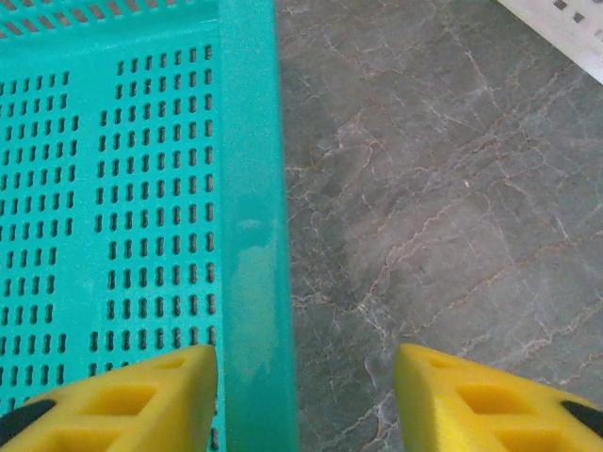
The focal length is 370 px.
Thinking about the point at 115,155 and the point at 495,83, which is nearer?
the point at 495,83

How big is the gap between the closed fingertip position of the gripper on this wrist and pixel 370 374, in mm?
82

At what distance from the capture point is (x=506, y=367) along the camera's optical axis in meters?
0.154

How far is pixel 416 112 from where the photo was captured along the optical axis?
7.07 inches

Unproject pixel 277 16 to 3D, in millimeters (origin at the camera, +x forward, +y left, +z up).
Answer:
(206, 16, 116)

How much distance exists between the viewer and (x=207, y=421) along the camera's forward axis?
0.085 meters

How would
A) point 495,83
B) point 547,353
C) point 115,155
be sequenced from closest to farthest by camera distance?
point 547,353
point 495,83
point 115,155

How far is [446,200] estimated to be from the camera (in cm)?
17.0

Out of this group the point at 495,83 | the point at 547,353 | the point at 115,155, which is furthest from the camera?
the point at 115,155

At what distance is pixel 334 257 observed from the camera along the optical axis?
0.574ft

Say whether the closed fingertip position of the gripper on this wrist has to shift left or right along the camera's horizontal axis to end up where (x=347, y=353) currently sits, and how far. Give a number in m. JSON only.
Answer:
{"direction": "right", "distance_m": 0.019}

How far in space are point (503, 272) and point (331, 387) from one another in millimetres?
92

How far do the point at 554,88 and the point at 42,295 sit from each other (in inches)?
10.86

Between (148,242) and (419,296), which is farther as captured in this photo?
(148,242)

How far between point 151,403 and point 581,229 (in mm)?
177

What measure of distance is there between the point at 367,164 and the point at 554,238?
0.290 ft

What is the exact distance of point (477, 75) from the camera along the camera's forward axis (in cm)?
17.7

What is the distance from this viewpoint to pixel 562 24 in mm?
168

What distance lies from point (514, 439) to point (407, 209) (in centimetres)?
12.2

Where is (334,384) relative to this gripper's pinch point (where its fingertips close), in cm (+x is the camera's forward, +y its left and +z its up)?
(7.2, -1.3, -3.8)

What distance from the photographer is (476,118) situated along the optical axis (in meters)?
0.174

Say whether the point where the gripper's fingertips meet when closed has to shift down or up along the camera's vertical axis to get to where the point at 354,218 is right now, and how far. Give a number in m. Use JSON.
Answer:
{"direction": "up", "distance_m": 0.037}

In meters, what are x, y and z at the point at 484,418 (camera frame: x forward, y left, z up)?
(0.059, -0.029, -0.032)

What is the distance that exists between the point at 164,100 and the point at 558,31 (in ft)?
0.648

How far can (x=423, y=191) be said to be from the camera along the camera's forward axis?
17.3 centimetres

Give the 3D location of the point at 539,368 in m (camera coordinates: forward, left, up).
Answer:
(0.152, -0.098, -0.061)

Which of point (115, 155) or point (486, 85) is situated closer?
point (486, 85)
